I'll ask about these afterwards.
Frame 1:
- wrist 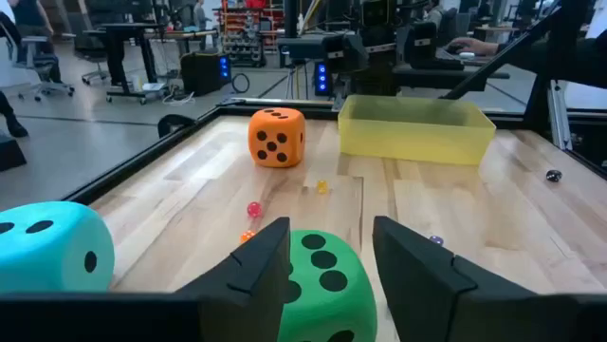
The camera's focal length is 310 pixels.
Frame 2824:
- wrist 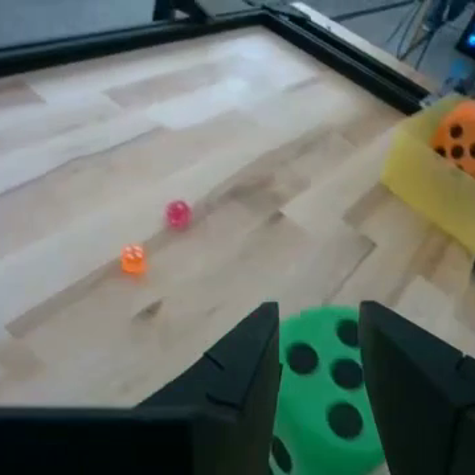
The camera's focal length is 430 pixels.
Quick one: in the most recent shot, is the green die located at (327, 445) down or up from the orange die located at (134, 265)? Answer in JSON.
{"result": "down"}
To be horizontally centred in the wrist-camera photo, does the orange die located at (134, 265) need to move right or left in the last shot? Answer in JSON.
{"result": "right"}
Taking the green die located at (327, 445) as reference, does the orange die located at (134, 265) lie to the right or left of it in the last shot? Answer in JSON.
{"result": "left"}
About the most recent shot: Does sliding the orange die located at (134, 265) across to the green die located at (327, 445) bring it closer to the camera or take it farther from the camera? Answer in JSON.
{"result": "closer"}
